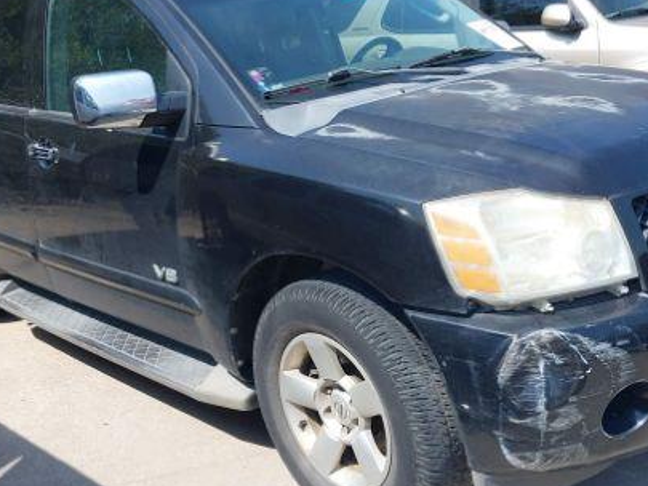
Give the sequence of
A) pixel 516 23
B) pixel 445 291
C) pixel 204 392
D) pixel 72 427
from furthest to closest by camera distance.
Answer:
pixel 516 23 > pixel 72 427 > pixel 204 392 > pixel 445 291

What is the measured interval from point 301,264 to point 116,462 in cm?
132

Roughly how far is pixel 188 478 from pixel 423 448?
1.24 meters

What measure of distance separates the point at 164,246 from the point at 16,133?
3.96 ft

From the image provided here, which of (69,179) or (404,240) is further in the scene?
(69,179)

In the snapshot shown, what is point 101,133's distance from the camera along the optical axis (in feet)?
12.0

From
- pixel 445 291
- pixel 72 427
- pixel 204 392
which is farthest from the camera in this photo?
pixel 72 427

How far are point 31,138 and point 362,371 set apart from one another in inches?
83.2

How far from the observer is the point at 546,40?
7152mm

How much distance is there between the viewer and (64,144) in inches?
152

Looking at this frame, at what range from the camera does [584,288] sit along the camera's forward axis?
2449 mm

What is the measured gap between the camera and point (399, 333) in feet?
8.66

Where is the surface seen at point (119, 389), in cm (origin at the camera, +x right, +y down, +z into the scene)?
(-98, 70, 439)

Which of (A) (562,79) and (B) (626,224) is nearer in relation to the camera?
(B) (626,224)

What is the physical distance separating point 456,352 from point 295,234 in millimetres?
670

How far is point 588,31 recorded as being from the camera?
22.5 ft

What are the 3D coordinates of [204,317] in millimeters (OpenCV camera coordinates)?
(-436, 271, 3342)

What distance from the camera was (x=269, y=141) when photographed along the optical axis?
3002 millimetres

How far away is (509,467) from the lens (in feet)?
8.19

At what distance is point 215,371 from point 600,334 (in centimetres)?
160

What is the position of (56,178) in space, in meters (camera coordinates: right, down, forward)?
(-1.14, -0.28, 3.94)

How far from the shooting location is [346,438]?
2.95 meters

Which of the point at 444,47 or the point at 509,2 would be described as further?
the point at 509,2
